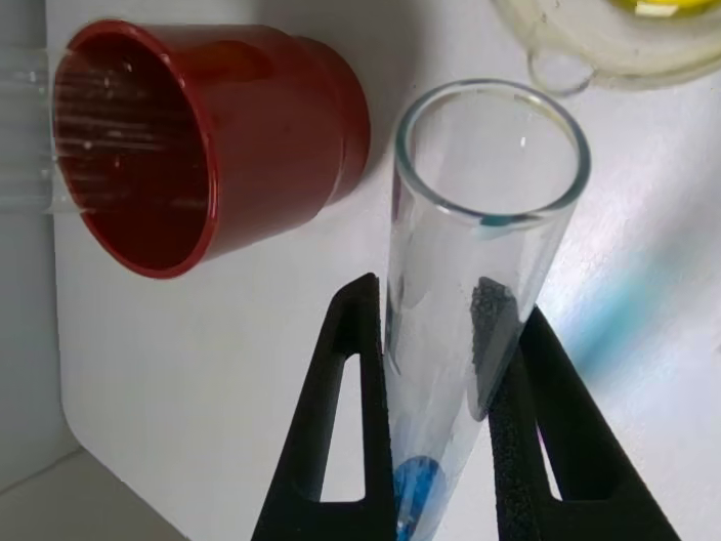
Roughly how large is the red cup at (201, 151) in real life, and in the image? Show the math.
Physical size: about 11.3 cm
Opposite edges: (56, 145), (365, 158)
Size in the image = sqrt((365 - 56)^2 + (158 - 145)^2) = 309 px
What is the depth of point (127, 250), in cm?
23.8
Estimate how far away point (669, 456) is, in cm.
24.2
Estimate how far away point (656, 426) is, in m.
0.241
